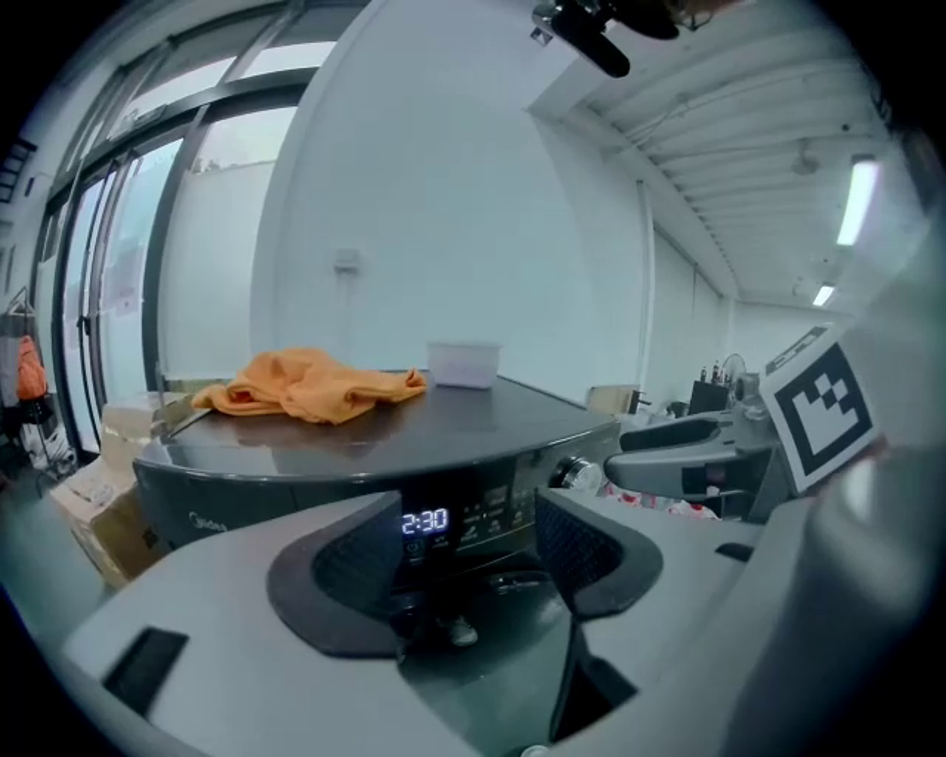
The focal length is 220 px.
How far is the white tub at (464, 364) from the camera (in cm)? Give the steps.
Physical size ≈ 14.0 cm
Edges: (427, 365), (497, 365)
Apparent size = 497 - 427 = 70 px
Distance = focal length * physical size / apparent size = 220 * 14.0 / 70 = 44.0 cm
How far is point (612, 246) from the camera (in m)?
1.16
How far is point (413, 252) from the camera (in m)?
0.80
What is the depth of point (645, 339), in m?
1.43
